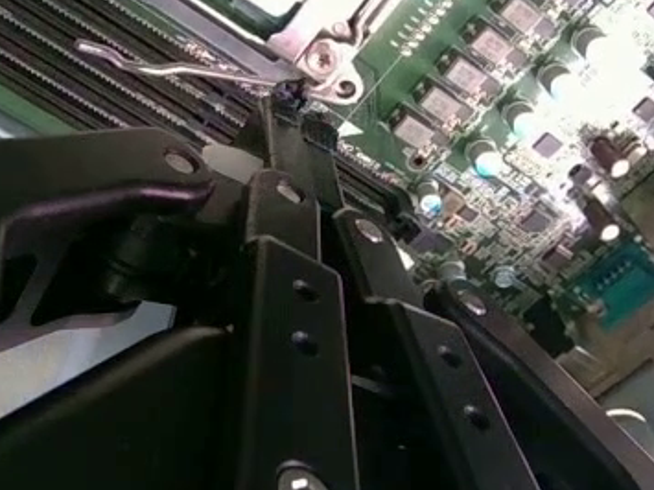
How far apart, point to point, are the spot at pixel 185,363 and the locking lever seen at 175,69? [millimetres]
The distance is about 130 millimetres.
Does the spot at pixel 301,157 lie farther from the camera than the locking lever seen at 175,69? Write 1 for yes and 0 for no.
0
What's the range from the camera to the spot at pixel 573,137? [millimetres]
Roughly 218 millimetres.
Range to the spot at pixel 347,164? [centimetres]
That's 21.5 centimetres.
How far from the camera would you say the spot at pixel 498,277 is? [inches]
The camera is 9.6 inches from the spot at pixel 498,277.
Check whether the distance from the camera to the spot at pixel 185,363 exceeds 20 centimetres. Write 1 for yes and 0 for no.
0
